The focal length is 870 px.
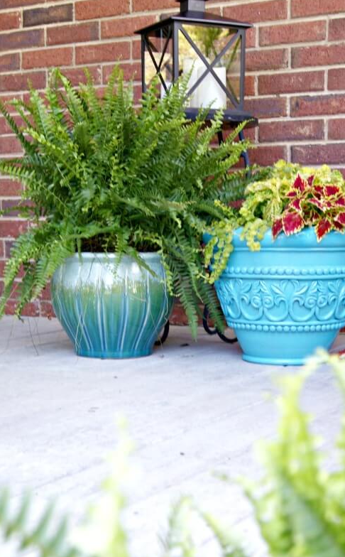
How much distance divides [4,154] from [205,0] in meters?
1.37

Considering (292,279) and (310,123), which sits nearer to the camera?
(292,279)

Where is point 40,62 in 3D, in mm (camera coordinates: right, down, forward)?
(-558, -908, 3725)

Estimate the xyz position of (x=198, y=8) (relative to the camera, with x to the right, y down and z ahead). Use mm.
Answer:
(83, -851, 2785)

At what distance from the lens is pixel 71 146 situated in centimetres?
251

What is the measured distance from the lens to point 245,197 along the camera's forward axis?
276cm

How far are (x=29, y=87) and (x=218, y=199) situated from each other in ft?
2.19

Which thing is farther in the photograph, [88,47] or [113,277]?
[88,47]

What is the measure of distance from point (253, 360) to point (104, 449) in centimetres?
102

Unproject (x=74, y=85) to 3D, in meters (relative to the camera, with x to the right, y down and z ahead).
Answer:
(-0.40, -0.80, 3.65)

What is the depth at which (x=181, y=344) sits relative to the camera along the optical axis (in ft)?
9.75

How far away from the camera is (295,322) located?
245 cm

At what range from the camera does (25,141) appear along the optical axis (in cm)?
263

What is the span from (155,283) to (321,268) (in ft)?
1.60

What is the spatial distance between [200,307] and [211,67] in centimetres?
75

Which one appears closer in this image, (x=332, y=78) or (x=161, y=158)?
(x=161, y=158)

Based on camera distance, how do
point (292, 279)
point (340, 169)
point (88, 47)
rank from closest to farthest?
point (292, 279), point (340, 169), point (88, 47)

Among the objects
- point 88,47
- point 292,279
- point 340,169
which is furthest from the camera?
point 88,47

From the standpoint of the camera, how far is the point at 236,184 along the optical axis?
106 inches

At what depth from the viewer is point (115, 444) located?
1638 mm

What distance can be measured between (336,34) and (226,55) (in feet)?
1.48

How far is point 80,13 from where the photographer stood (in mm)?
3601

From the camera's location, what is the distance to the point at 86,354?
8.83 ft
